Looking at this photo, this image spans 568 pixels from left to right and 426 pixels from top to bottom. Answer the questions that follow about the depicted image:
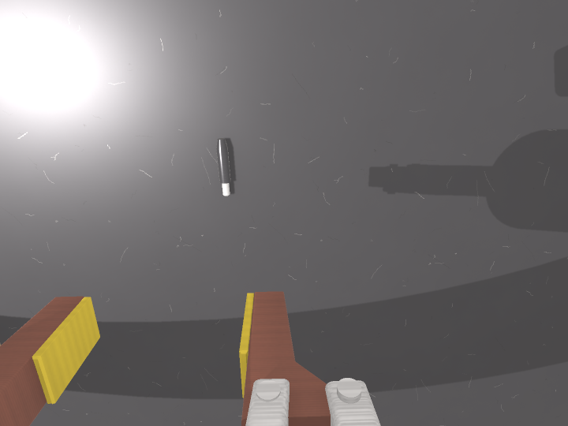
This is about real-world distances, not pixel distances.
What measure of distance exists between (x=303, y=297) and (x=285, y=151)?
5.31 inches

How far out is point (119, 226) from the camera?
0.30 metres

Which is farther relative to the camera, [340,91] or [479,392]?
[479,392]

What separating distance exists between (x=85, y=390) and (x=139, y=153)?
0.26 metres

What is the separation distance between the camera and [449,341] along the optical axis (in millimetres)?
348

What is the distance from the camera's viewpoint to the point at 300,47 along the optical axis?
0.819 ft

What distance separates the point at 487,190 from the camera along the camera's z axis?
0.29 meters

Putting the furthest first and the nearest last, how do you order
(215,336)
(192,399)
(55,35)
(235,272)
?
(192,399) > (215,336) > (235,272) > (55,35)

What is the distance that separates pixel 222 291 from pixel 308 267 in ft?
0.26

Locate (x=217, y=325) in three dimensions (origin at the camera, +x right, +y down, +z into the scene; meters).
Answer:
(-0.062, 0.105, 0.336)

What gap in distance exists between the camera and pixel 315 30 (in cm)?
24.6

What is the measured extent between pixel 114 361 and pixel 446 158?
0.35m

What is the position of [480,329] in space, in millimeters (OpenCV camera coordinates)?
(188, 111, 343)

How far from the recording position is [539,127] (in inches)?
10.76

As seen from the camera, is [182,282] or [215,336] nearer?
[182,282]

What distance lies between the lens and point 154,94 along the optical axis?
0.850ft

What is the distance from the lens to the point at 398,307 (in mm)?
332
